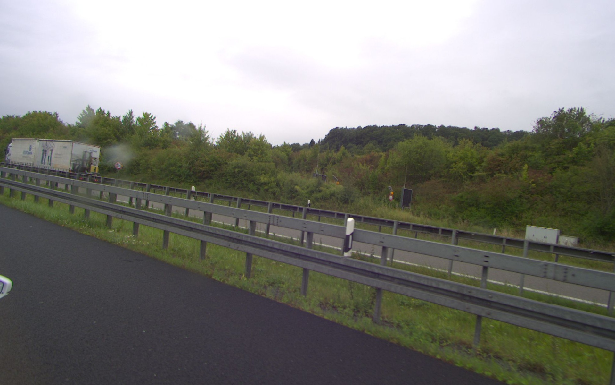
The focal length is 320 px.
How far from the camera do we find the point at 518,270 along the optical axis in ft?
12.2

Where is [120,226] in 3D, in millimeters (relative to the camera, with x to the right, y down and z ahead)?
(-5417, 692, 9073)

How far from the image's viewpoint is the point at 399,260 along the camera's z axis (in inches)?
354

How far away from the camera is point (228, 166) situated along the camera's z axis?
30.7m

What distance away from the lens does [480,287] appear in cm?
658

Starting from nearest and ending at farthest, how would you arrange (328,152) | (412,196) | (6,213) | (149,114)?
(6,213), (412,196), (149,114), (328,152)

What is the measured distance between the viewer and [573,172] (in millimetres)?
34797

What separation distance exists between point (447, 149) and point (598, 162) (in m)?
26.2

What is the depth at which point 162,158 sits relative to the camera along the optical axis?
36.0 meters

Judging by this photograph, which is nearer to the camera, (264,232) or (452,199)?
(264,232)

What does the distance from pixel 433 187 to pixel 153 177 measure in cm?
3693

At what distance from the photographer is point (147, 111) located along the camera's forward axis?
193 ft

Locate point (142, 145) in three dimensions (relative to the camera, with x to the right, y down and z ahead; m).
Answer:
(-22.62, -7.31, 42.98)

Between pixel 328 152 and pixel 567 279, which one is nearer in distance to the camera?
pixel 567 279

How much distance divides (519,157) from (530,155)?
1.24 metres

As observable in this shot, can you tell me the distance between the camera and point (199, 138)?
3386 cm

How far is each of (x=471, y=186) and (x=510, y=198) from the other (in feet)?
15.9

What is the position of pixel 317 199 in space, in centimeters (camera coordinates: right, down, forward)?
(67, -12, 2420)

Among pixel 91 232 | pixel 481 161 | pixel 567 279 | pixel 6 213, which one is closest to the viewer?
pixel 567 279

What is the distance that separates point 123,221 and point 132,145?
3919 centimetres

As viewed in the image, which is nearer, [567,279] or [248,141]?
[567,279]

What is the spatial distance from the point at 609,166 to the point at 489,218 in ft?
35.9

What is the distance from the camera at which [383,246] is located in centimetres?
457
